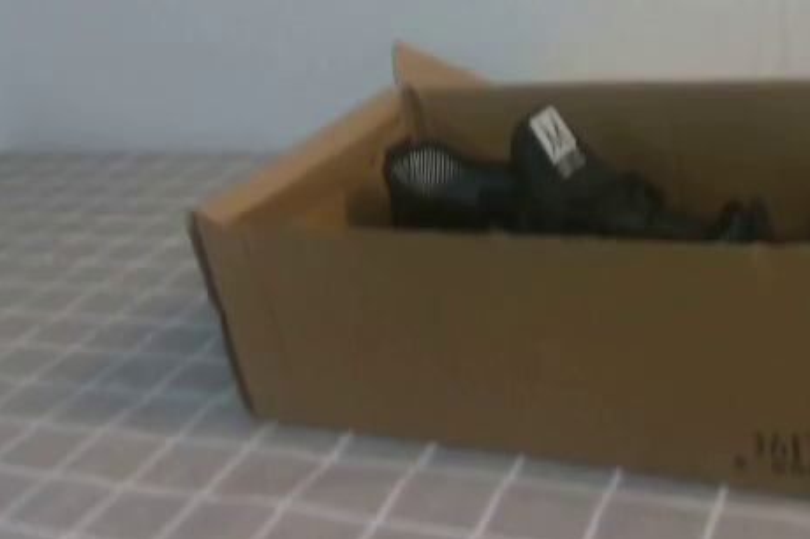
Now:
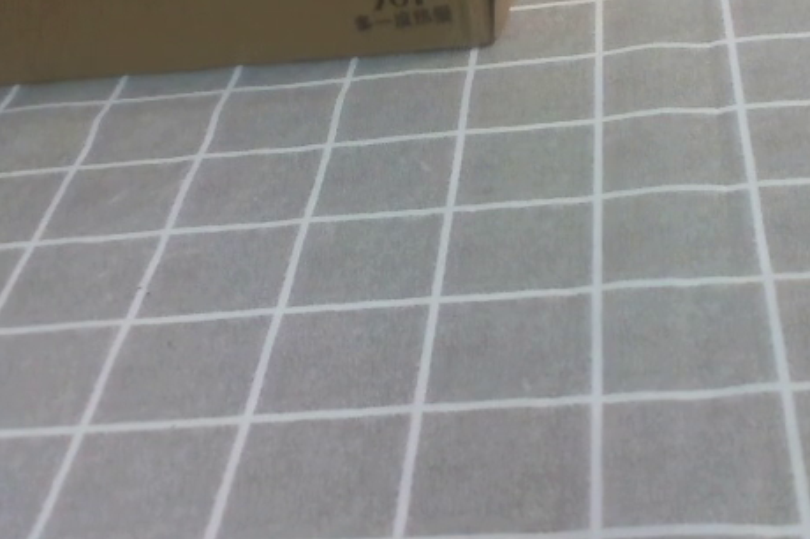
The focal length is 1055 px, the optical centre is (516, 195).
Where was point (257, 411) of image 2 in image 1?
out of view
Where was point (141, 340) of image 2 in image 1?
out of view
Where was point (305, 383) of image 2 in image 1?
out of view
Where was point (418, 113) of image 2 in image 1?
out of view
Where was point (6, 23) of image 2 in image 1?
[444, 395]
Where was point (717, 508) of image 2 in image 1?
out of view
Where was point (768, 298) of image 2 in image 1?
out of view
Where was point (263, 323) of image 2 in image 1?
out of view
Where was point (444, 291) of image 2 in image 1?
out of view
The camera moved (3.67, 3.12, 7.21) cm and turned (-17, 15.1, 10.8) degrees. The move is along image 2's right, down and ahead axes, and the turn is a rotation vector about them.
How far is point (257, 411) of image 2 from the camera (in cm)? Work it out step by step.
In image 1: out of view, so can't triangulate
Depth by eye ≈ 29.2 cm
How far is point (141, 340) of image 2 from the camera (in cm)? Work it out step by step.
In image 1: out of view, so can't triangulate
Depth by eye ≈ 31.9 cm
